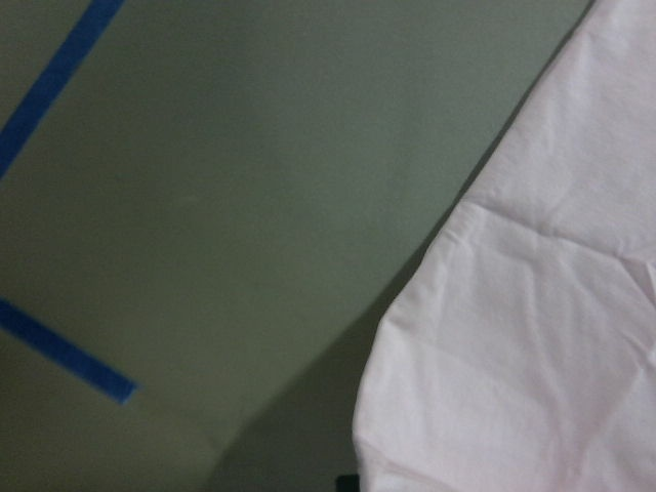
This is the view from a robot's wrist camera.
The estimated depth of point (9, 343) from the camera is 187mm.
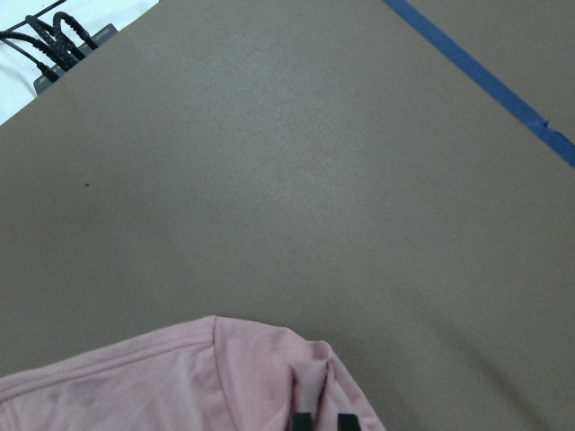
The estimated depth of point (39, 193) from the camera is 257mm.
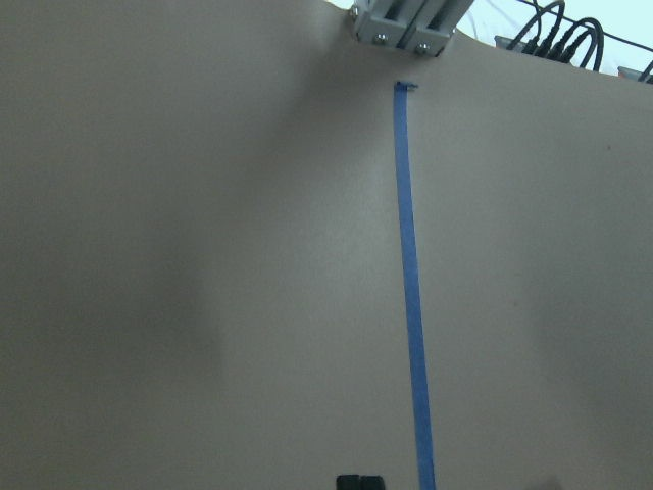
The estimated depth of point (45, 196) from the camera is 245mm.
